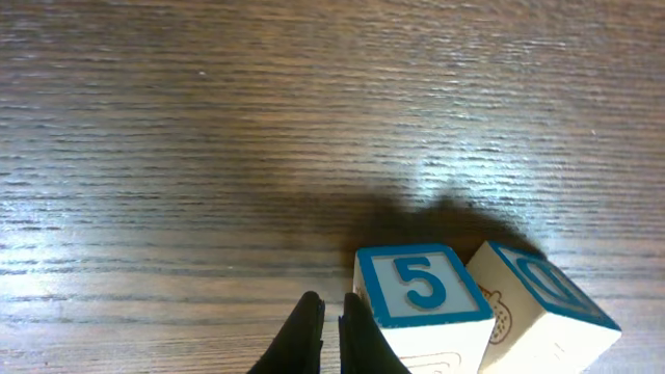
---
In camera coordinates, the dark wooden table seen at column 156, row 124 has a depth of 7.9 cm.
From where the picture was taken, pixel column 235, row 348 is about 11.7 cm away.
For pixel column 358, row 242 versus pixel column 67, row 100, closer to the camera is pixel column 67, row 100.
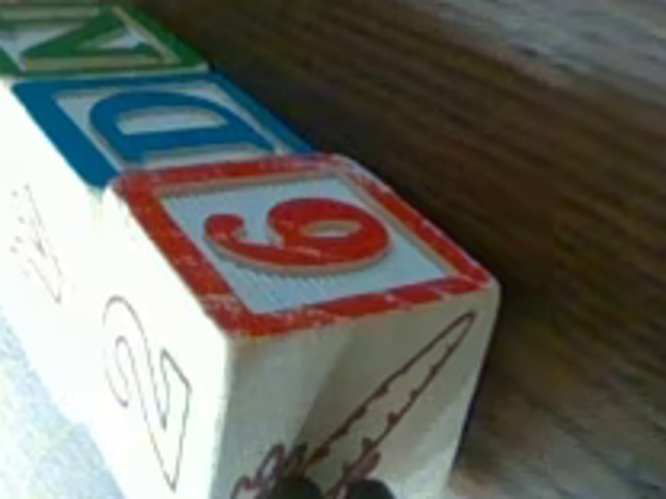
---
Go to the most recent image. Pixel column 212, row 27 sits 14.4 cm from the camera.
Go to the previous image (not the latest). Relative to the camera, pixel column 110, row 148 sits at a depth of 8.1 cm.
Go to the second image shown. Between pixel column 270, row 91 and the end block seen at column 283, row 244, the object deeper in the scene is pixel column 270, row 91.
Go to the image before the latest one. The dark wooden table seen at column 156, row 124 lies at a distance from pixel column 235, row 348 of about 8.1 cm.
